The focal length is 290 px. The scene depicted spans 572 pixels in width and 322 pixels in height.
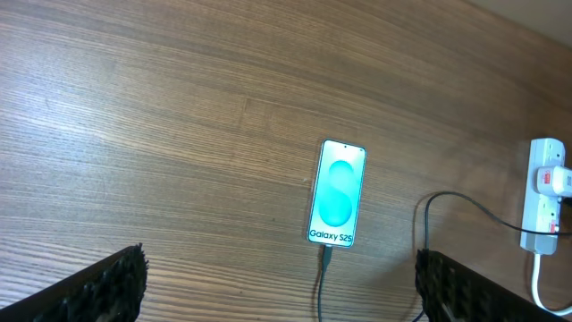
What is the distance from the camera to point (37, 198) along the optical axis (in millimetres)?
321

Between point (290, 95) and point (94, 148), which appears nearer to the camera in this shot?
point (94, 148)

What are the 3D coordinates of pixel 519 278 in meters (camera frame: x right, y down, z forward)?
(0.416, 0.208, 0.511)

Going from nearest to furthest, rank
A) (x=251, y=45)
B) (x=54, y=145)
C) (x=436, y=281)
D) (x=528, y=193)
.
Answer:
(x=436, y=281) < (x=54, y=145) < (x=251, y=45) < (x=528, y=193)

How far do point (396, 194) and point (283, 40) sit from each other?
0.29 meters

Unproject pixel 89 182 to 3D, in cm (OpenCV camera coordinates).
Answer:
(-23.0, 2.4, 33.6)

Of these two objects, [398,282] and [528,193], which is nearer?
[398,282]

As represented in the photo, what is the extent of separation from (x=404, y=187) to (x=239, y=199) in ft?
0.85

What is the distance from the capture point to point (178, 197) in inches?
14.27

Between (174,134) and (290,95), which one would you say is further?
(290,95)

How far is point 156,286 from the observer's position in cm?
34.8

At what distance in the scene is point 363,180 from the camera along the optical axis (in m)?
0.44

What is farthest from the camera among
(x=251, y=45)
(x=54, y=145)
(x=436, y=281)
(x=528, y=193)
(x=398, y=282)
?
(x=528, y=193)

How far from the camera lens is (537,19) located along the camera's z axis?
54.2 centimetres

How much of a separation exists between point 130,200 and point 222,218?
11.2 cm

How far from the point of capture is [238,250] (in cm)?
37.8

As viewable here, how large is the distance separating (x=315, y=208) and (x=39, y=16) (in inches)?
16.13

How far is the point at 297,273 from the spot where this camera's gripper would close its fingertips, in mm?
326

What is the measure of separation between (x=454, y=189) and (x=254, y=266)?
1.158 ft

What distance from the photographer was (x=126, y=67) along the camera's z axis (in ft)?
1.17

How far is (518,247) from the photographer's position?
20.30 inches

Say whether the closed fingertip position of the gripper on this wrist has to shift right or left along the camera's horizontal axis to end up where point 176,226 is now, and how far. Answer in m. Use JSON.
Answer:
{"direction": "left", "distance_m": 0.136}

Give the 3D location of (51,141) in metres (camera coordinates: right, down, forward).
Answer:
(-0.269, -0.023, 0.328)

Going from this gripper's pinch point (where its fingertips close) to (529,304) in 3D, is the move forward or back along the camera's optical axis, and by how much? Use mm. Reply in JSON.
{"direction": "back", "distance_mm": 34}

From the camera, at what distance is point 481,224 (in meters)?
0.49

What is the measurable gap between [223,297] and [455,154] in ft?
1.41

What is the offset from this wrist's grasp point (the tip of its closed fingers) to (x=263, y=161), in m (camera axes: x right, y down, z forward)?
(-0.031, -0.034, 0.301)
